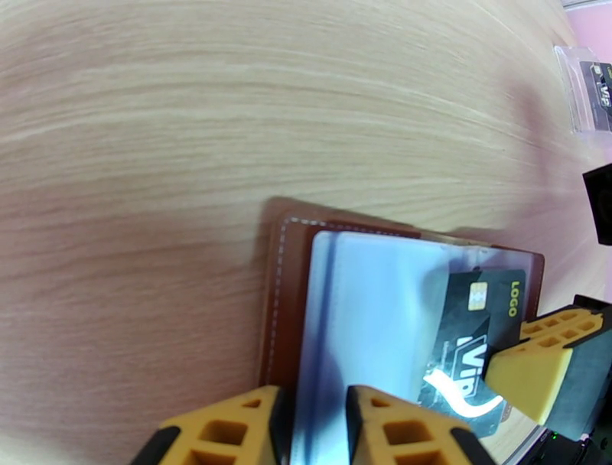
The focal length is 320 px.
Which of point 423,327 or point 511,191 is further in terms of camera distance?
point 511,191

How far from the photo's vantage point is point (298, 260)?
0.090 metres

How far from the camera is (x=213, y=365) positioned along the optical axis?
0.279 feet

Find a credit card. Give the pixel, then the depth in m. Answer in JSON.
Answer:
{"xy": [474, 336], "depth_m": 0.115}

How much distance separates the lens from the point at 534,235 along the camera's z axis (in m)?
0.168

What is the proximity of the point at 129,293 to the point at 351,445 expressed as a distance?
0.076m

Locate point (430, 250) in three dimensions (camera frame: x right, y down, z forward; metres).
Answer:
(0.042, 0.004, 0.107)

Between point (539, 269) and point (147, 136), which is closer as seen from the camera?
point (147, 136)

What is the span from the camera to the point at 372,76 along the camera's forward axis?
10.4 centimetres

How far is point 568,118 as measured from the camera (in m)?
0.217

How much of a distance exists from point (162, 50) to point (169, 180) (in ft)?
0.128

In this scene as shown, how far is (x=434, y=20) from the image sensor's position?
0.392 ft

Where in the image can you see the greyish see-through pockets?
(367, 306)

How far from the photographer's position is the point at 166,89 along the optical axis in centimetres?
7.4

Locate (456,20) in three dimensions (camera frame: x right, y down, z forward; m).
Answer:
(0.080, -0.119, 0.128)

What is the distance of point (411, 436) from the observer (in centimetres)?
6.9

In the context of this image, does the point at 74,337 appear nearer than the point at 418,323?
Yes

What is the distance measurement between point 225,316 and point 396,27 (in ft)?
0.418

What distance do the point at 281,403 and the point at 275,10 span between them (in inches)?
4.77
